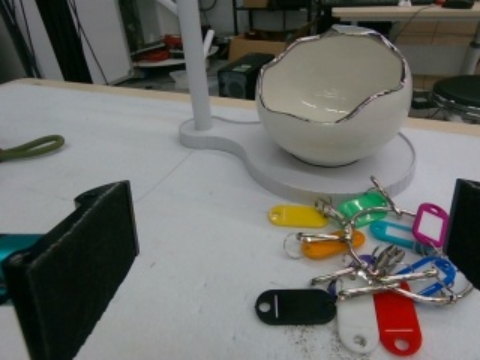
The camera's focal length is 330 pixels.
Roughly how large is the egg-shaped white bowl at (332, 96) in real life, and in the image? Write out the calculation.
True span ≈ 12.9 cm
Edge pixels: (274, 142), (398, 49)
Span in the image = √((398 - 274)² + (142 - 49)²) = 155 px
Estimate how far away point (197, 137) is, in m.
0.361
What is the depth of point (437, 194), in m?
0.282
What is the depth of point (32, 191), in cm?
30.8
